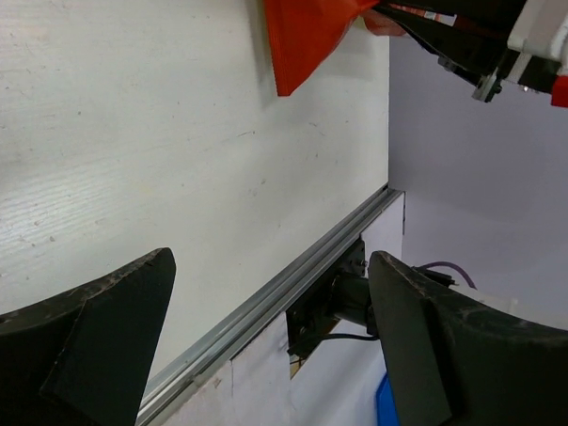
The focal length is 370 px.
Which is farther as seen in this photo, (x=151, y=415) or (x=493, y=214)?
(x=493, y=214)

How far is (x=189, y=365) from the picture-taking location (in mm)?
315

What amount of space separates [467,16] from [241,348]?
33.6cm

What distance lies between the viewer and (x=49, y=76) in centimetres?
19.1

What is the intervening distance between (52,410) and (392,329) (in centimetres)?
9.2

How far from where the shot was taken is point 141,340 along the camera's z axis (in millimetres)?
118

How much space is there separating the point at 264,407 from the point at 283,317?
0.352ft

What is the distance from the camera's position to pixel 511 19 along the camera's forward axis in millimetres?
233

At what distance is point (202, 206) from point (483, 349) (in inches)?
9.99

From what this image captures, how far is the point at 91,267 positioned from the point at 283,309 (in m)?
0.235

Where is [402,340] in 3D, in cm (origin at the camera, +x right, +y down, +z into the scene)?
(3.4, 3.7, 10.7)

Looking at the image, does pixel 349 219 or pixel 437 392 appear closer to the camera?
pixel 437 392

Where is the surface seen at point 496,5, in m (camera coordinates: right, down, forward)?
(0.137, -0.134, 0.237)

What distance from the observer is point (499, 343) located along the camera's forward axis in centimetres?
5.9

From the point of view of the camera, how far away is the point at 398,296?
0.110 m

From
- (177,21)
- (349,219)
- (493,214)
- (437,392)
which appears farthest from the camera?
(493,214)

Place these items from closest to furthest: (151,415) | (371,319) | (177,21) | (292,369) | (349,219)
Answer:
(177,21) → (151,415) → (371,319) → (292,369) → (349,219)

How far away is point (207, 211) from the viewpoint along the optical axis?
30.0 centimetres

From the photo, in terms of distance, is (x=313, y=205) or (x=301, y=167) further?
(x=313, y=205)

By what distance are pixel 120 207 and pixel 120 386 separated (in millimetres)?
154

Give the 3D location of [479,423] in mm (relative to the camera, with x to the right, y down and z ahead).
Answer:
(37, 40, 69)

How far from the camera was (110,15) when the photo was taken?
212 mm

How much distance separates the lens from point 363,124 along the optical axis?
51.8cm
